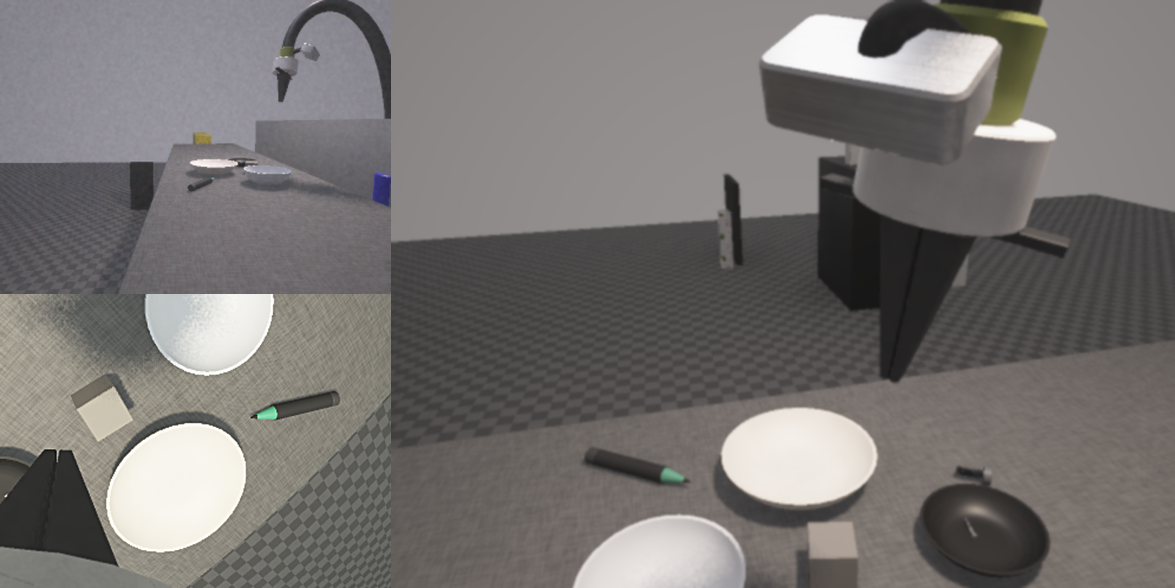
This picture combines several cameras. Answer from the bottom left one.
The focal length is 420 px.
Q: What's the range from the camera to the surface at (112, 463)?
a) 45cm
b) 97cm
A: a)
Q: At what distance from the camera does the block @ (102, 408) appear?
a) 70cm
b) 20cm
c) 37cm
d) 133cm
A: c)
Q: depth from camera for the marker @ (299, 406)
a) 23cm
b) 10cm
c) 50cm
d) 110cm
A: c)
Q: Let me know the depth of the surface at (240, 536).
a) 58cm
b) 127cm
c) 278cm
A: a)
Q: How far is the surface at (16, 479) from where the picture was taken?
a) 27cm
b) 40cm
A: b)
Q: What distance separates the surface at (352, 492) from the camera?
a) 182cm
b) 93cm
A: a)
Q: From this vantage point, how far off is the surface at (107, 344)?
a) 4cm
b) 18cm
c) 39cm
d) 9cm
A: c)
